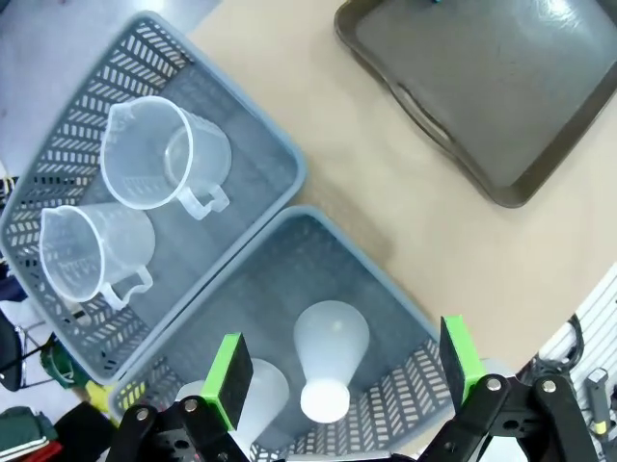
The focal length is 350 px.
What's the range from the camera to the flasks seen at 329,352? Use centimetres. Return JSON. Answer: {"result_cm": 30}
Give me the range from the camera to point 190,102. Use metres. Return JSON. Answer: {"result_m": 0.37}
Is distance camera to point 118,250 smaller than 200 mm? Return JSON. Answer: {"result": false}
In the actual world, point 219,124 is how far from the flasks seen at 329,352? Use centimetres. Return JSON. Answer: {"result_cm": 26}
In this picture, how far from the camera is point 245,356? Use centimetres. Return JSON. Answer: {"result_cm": 14}
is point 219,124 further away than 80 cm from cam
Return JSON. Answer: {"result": false}
